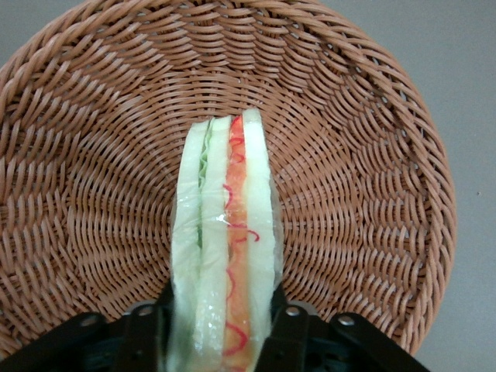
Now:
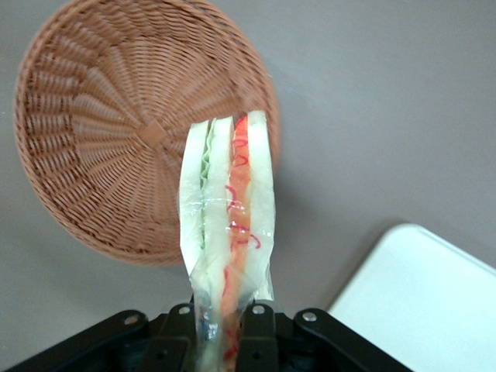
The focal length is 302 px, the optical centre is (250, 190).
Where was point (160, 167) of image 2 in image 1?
hidden
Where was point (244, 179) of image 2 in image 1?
moved
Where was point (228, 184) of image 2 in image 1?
moved
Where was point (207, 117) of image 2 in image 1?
[306, 215]
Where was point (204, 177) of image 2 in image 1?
moved
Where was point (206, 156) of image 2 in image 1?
moved
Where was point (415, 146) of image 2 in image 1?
out of view
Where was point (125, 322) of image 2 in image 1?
on the gripper
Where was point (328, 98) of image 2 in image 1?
[476, 217]
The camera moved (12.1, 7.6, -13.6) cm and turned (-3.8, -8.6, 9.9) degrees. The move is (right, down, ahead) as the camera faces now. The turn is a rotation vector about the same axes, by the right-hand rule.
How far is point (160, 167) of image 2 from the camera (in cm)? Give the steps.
In image 1: hidden, so can't triangulate
Depth ~ 36.0 cm
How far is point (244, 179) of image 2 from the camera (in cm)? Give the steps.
In image 1: it moved, so can't triangulate
Depth ~ 15.6 cm
